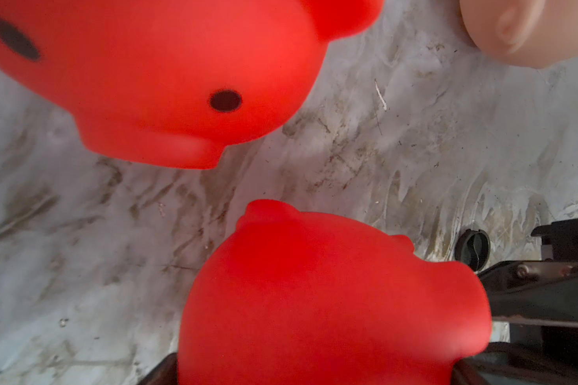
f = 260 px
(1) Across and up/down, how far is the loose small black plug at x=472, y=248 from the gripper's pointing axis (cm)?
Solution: right: 13.2 cm / down: 3.6 cm
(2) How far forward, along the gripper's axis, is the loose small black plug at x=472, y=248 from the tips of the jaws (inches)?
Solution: approx. 4.8 in
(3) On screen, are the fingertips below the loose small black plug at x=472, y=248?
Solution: yes
